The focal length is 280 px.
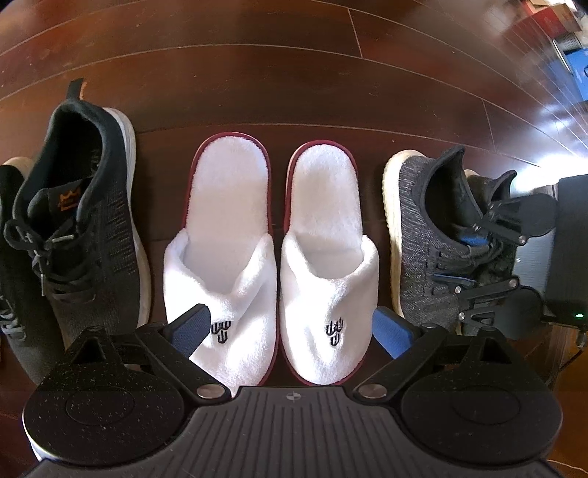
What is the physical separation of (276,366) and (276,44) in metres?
0.418

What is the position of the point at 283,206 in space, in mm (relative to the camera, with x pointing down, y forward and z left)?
(-49, 301, 13)

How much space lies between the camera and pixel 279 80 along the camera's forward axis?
299 mm

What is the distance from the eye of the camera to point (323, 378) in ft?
0.927

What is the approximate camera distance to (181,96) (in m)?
0.265

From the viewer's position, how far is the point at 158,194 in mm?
263

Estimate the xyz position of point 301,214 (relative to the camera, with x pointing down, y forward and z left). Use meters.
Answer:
(-0.037, 0.285, -0.006)

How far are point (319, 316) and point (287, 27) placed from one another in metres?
0.386

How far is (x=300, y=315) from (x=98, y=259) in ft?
0.642

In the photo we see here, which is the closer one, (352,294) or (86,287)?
(86,287)

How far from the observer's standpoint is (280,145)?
0.301m

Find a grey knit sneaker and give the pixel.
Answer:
(411, 228)

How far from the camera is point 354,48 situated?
13.01 inches

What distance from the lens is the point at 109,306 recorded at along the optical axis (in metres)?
0.211

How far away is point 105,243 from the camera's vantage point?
19.4cm

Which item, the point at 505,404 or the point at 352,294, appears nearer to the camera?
the point at 505,404

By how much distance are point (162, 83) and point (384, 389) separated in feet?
1.168

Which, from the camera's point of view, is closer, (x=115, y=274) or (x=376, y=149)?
(x=115, y=274)
